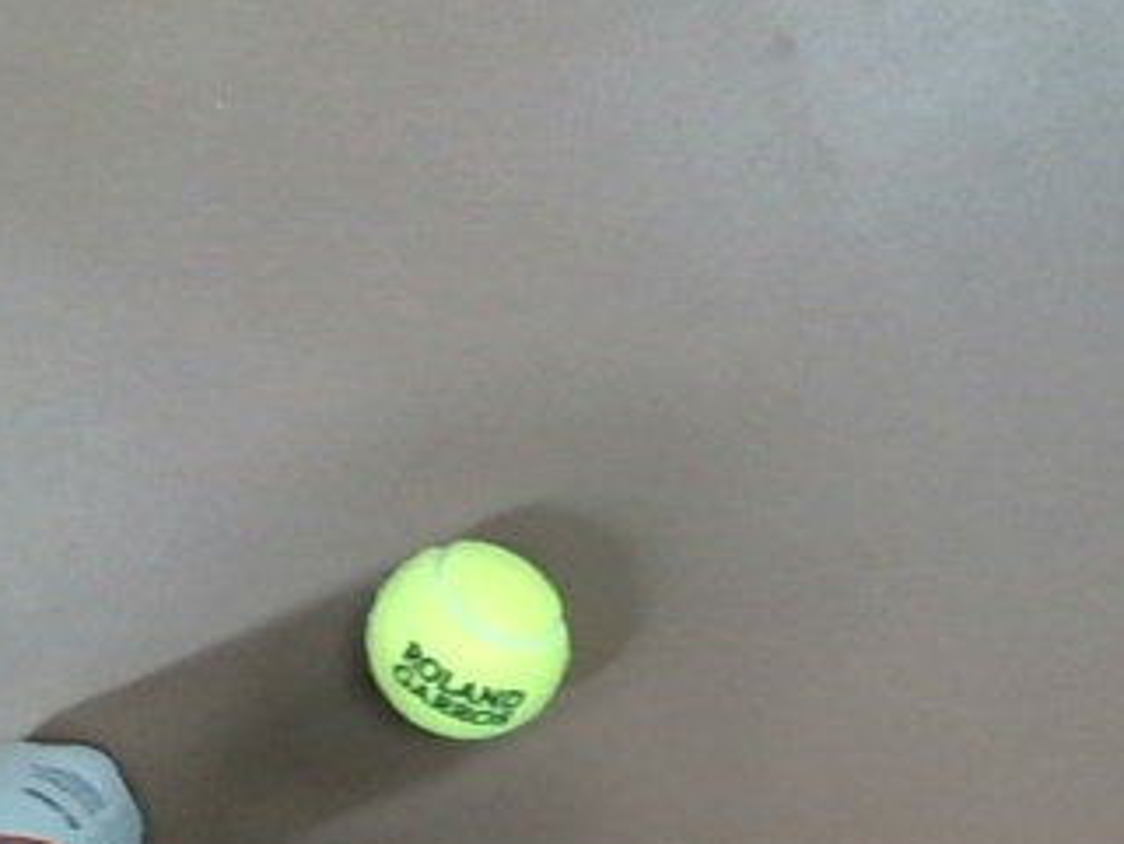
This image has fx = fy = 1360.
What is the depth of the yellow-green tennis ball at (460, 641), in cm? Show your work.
Real size ≈ 6.7 cm
Edges: (369, 664), (563, 616)
Size in the image = √((563 − 369)² + (664 − 616)²) = 200 px
Depth = focal length × real size ÷ size in the image = 1360 × 6.7 ÷ 200 = 45.6 cm
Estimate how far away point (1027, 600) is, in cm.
49.1
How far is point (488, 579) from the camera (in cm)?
45.1
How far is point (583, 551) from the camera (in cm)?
49.5
